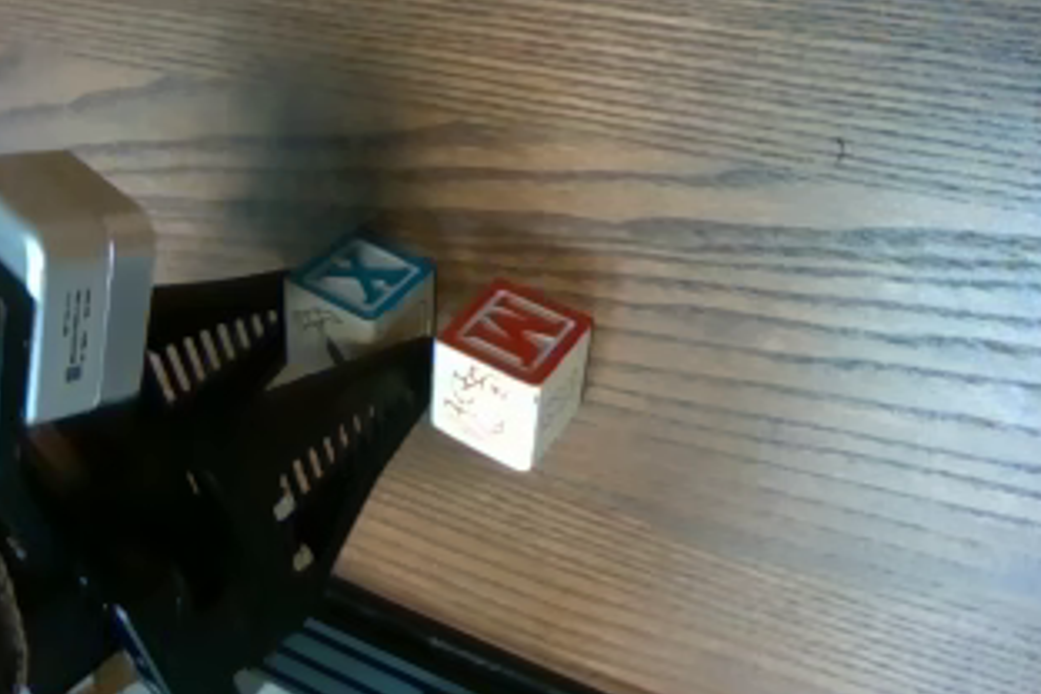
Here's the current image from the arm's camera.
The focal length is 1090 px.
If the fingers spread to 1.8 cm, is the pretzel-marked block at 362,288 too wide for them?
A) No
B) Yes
B)
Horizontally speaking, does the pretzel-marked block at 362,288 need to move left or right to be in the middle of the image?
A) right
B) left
A)
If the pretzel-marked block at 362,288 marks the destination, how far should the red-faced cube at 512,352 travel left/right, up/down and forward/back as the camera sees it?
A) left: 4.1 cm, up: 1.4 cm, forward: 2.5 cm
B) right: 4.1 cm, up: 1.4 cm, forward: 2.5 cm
A)
